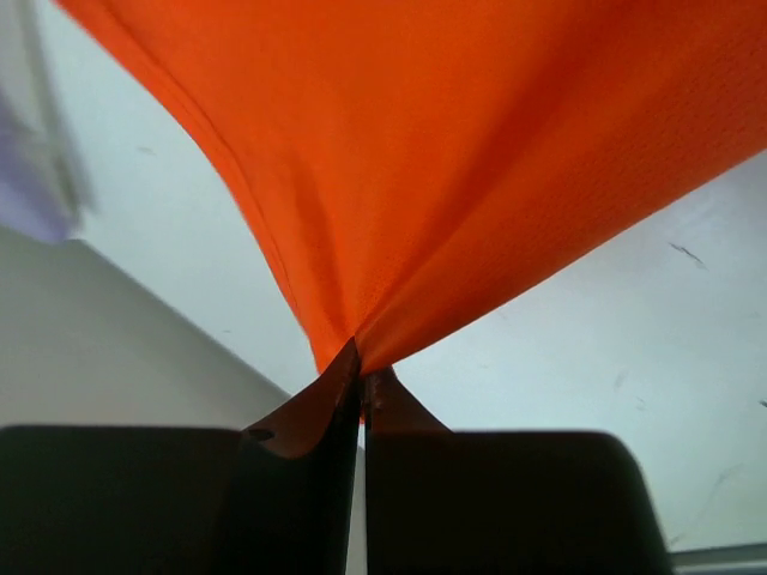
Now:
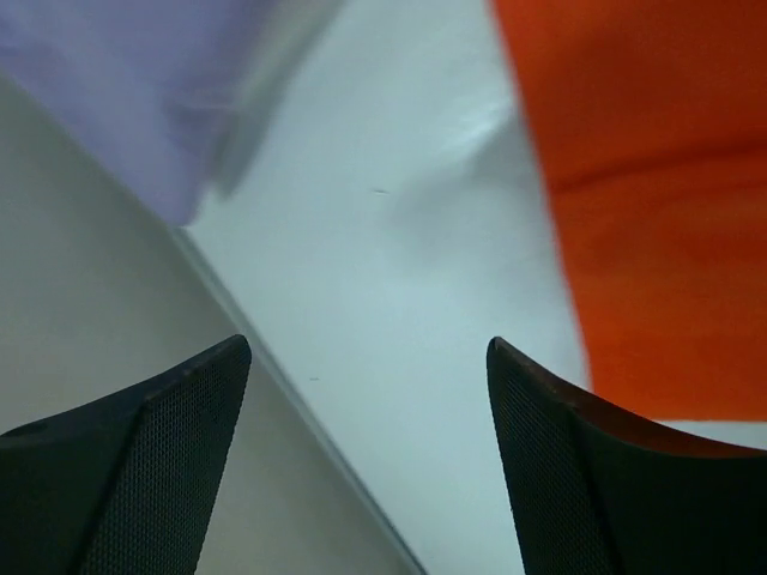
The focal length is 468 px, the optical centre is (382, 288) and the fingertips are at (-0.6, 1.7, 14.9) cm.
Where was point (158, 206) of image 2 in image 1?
[38, 232]
